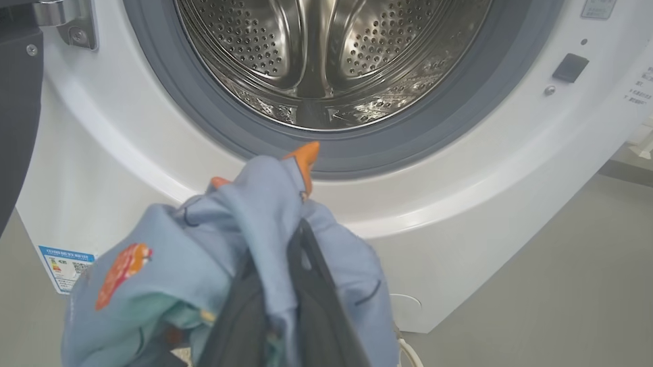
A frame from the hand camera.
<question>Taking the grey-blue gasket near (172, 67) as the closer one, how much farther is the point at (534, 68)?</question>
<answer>3.9cm</answer>
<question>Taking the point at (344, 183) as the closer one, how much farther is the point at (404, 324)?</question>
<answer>20.0cm</answer>
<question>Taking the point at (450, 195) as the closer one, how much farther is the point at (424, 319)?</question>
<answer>18.1cm</answer>
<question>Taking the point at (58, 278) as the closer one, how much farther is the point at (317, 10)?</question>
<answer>11.7cm</answer>
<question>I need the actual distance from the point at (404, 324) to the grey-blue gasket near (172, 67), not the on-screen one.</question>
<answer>50.6cm</answer>
